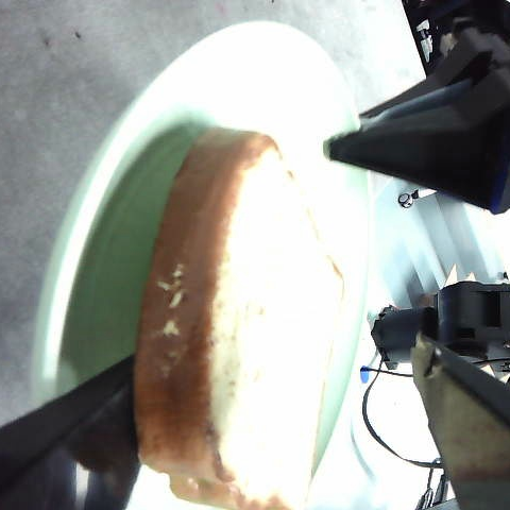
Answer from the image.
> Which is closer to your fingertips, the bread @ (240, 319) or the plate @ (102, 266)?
the bread
